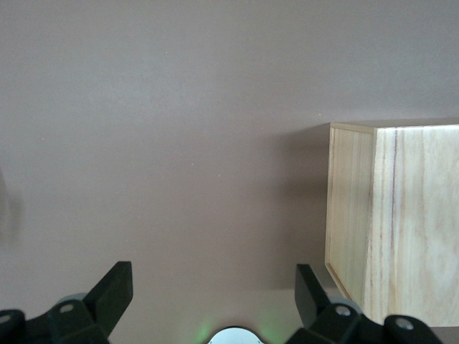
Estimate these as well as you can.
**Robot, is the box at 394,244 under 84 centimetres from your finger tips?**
Yes.

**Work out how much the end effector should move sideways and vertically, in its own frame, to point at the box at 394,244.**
Right 27.0 centimetres, down 7.2 centimetres.

